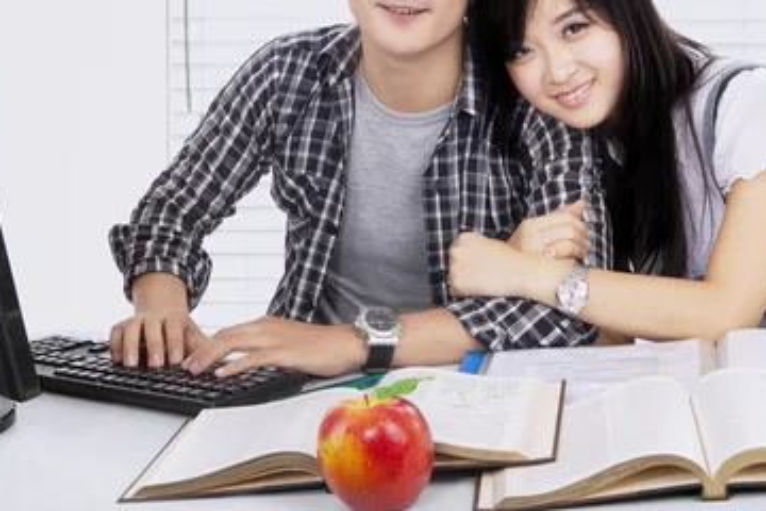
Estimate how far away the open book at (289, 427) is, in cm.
98.0
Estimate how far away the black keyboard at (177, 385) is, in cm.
125.0
